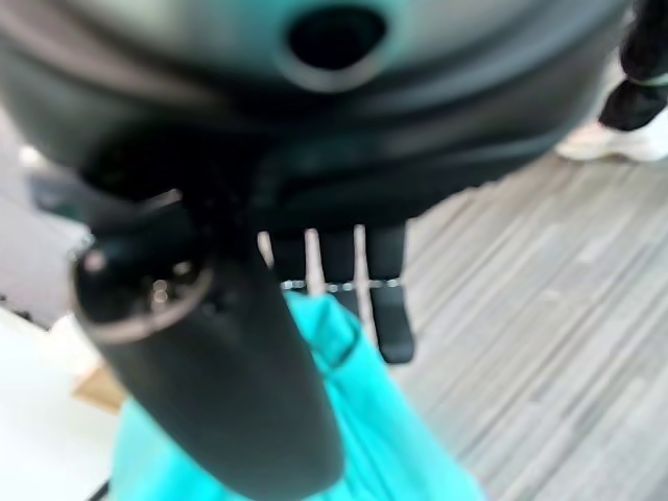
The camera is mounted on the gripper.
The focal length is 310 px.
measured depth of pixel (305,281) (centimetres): 14
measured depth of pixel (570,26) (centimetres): 4
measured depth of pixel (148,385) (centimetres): 5
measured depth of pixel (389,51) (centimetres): 4
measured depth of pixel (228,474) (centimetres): 7
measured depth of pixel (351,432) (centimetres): 11
